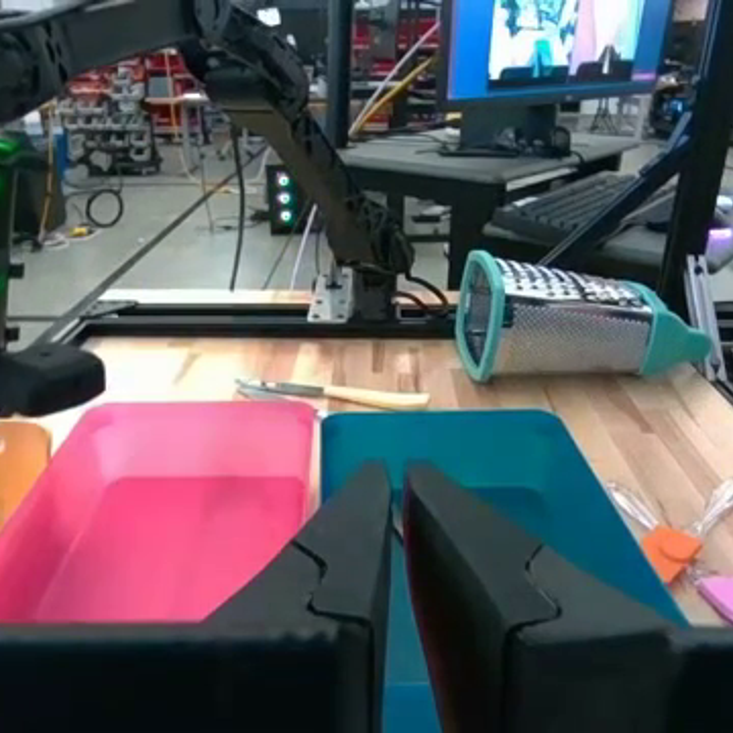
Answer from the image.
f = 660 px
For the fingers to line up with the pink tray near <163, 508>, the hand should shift 5.6 in left.
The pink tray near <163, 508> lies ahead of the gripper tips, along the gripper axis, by 13.3 in.
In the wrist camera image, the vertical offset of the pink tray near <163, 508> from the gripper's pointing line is 8.3 in down.
